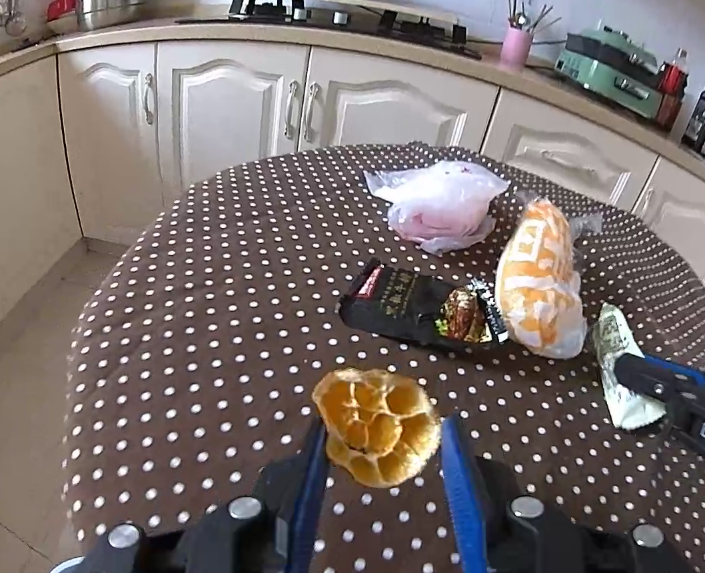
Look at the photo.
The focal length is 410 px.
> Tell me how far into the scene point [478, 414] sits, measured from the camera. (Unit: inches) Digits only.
7.2
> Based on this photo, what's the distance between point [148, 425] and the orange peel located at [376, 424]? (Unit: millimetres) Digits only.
106
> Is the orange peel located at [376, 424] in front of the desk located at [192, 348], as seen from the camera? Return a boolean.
True
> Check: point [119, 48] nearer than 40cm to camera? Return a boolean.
False
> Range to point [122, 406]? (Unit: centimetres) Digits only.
15.9
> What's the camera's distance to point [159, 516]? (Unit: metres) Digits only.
0.124
